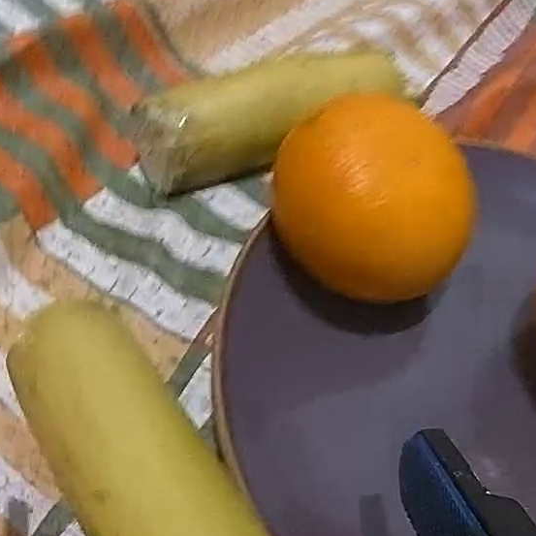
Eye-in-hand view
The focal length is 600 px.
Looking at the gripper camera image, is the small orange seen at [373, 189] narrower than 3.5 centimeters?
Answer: no
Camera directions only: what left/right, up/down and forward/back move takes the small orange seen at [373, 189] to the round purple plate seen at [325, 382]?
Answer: left by 1.0 centimeters; down by 5.3 centimeters; forward by 1.3 centimeters
